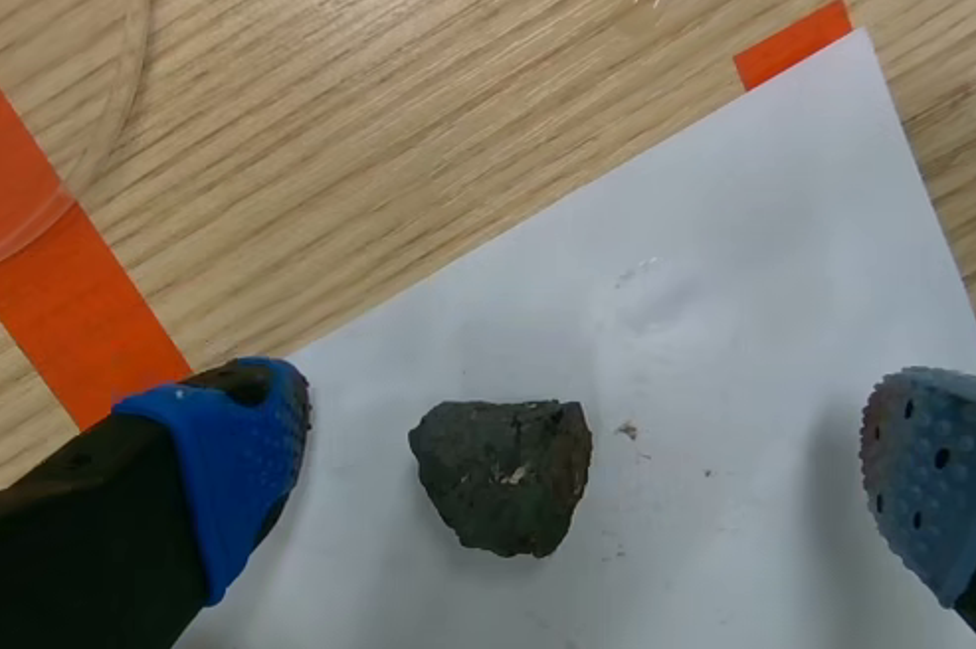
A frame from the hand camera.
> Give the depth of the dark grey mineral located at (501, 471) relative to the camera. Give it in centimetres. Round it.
11 cm.
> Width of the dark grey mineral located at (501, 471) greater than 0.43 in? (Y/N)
Y.
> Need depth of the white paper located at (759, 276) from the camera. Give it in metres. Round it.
0.12 m.
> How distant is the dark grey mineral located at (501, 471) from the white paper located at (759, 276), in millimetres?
53 mm.
